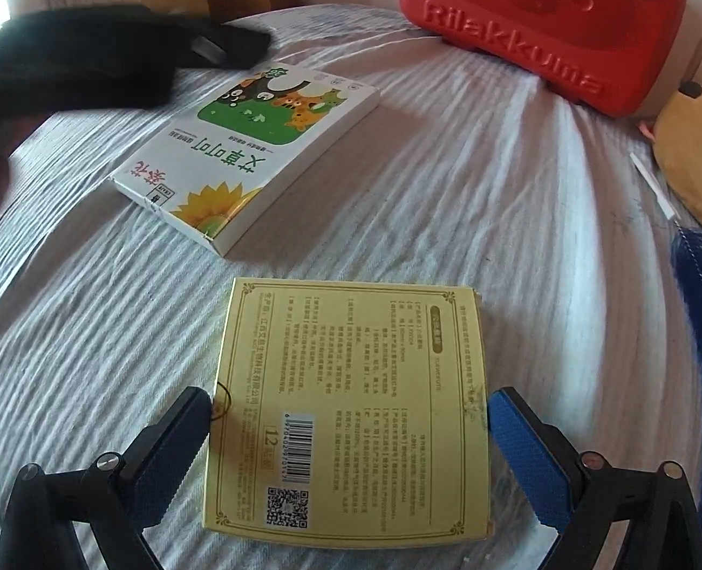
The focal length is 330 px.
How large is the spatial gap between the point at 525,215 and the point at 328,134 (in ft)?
0.381

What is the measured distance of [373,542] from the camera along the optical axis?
0.263ft

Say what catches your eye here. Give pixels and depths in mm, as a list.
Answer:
- yellow box (352, 410): 101 mm

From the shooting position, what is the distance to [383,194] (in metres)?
0.162

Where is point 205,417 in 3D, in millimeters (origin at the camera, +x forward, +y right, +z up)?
(95, -47, -43)

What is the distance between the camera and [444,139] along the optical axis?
0.618 feet

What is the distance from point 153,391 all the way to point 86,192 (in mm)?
154

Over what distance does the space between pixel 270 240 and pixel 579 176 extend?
0.670 feet

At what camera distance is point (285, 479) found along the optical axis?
0.090 meters

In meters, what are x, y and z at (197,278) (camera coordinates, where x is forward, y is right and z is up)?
(0.136, -0.067, 0.003)

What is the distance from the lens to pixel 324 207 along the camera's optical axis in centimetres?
15.6

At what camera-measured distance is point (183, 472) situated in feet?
0.260

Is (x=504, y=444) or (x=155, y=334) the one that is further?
(x=155, y=334)

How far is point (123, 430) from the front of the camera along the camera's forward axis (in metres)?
0.101

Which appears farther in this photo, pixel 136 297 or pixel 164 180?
pixel 164 180

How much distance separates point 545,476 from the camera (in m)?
0.065

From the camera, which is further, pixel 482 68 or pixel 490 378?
pixel 482 68

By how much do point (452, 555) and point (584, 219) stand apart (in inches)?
7.38
